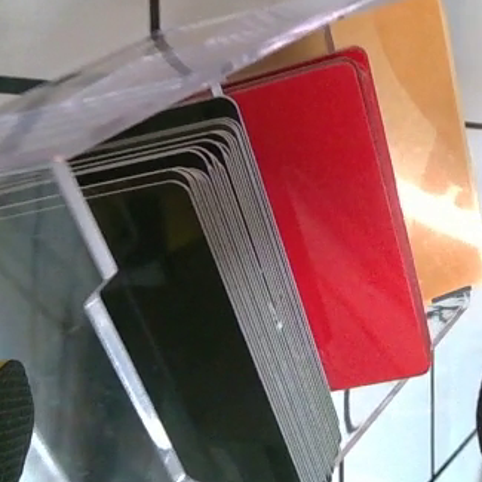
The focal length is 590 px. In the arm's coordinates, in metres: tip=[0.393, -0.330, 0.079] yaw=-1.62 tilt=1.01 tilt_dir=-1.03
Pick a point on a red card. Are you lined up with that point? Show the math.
Red card: at (310, 113)
Going straight down, the gripper lands at: (157, 364)
Gap right in the image: about 0.032 m
Gap up in the image: about 0.049 m
Image right, in the arm's axes = (cos(yaw), sin(yaw)) = (cos(-1.62), sin(-1.62)) = (-0.049, -0.999)
Image up, in the arm's axes = (-sin(yaw), cos(yaw)) = (0.999, -0.049)
Move = gap right * image right + gap up * image up = 0.032 * (-0.049, -0.999) + 0.049 * (0.999, -0.049) = (0.047, -0.034) m
New position = tip + move = (0.393, -0.330) + (0.047, -0.034) = (0.440, -0.364) m
Length of the move = sqrt(0.047^2 + (-0.034)^2) = 0.058 m
Lined up (within 0.02 m)? 0.058 >= 0.02, so no
